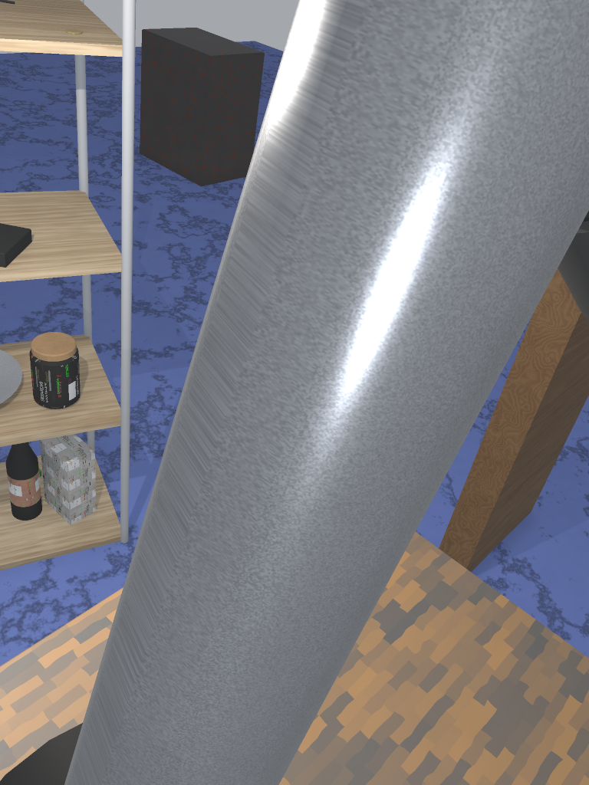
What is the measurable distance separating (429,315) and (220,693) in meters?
0.10

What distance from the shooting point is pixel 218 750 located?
0.17 meters

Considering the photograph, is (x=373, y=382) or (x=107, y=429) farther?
(x=107, y=429)

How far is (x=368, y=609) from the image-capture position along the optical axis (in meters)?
0.16

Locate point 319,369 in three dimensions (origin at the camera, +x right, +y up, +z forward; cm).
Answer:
(0.4, 0.4, 12.0)

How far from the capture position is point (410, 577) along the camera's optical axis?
63.2cm

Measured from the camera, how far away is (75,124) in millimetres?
3480

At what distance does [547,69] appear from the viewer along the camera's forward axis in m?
0.10

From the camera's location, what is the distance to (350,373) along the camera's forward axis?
4.73 inches

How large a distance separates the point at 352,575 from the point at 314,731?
1.359 feet

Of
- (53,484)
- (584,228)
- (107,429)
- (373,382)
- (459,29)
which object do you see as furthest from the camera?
(107,429)

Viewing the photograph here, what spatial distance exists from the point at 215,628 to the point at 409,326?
0.08m

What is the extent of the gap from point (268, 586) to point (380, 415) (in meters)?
0.04

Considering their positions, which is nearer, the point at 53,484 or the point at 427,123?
the point at 427,123

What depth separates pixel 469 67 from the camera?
0.320 feet

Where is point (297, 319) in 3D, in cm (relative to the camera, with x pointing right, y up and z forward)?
(0.0, 1.2, 12.0)

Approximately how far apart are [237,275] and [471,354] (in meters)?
0.04

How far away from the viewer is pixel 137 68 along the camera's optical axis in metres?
4.48

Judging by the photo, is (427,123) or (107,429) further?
(107,429)

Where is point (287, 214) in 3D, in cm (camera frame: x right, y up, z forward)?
(-0.1, 2.9, 11.6)

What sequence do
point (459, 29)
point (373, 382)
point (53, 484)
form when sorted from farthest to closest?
point (53, 484) → point (373, 382) → point (459, 29)

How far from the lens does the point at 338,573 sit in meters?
0.14

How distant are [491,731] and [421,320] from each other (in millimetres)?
504
